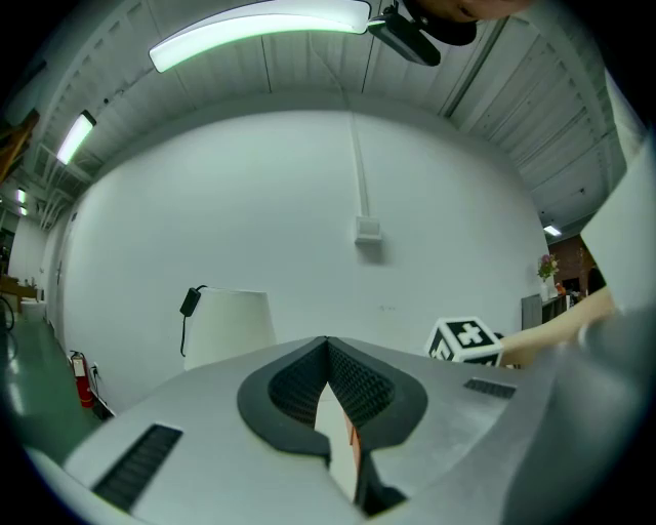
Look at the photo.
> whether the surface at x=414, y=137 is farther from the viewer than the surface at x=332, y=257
Yes
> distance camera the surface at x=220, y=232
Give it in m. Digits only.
0.516
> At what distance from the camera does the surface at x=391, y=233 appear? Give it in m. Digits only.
0.549
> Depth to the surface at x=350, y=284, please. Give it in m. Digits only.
0.502
